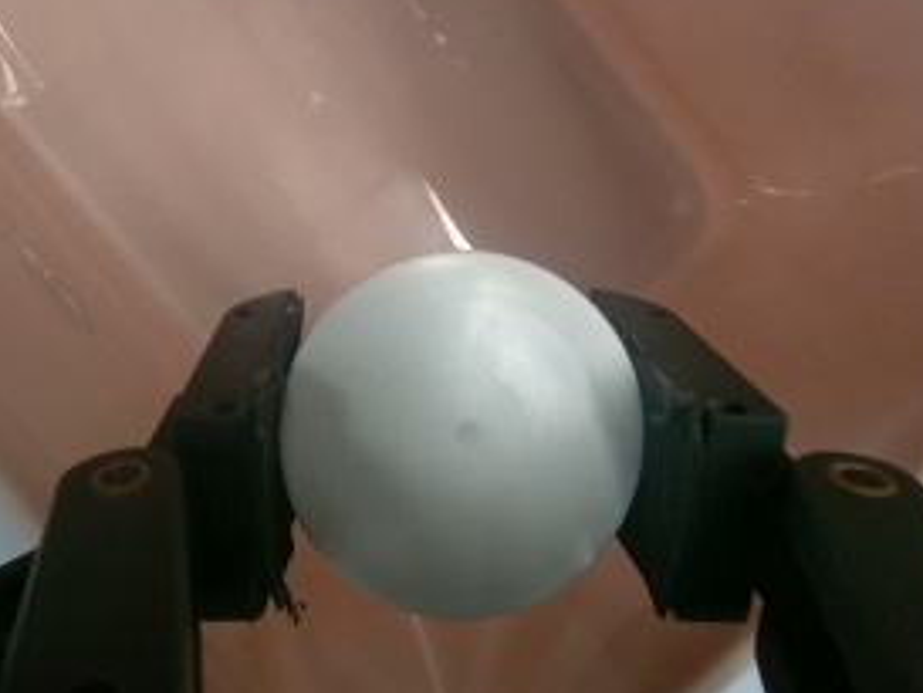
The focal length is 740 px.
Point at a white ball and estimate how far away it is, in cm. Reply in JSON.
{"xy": [464, 400], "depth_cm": 8.2}
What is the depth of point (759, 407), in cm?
7.3
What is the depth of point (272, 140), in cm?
20.8
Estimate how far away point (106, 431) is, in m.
0.207
